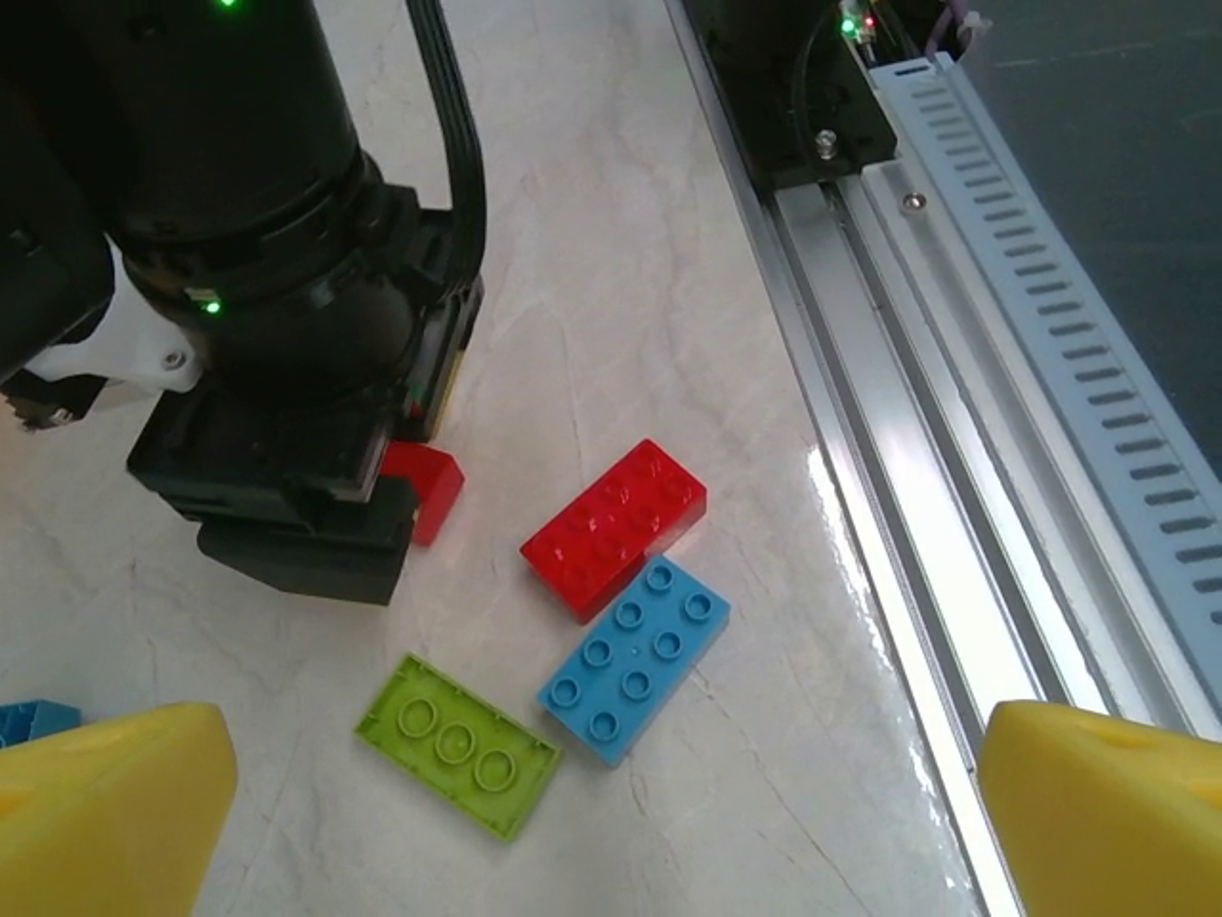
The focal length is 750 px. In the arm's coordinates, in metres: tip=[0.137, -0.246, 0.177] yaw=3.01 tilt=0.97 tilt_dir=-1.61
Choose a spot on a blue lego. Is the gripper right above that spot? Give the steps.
Blue lego: pixel (625, 669)
Going straight down, the gripper lands at: (675, 826)
Error right in the image ≈ -0.012 m
Error up in the image ≈ 0.046 m
Image right, in the arm's axes = (cos(yaw), sin(yaw)) = (cos(3.01), sin(3.01)) = (-0.991, 0.131)
Image up, in the arm's axes = (-sin(yaw), cos(yaw)) = (-0.131, -0.991)
Move = error right × image right + error up × image up = -0.012 × (-0.991, 0.131) + 0.046 × (-0.131, -0.991) = (0.006, -0.047) m
Goal = tip + move = (0.137, -0.246) + (0.006, -0.047) = (0.143, -0.293) m
Length of the move = √(0.006² + (-0.047)²) = 0.047 m
Lined up (within 0.02 m)? 0.047 ≥ 0.02, so no
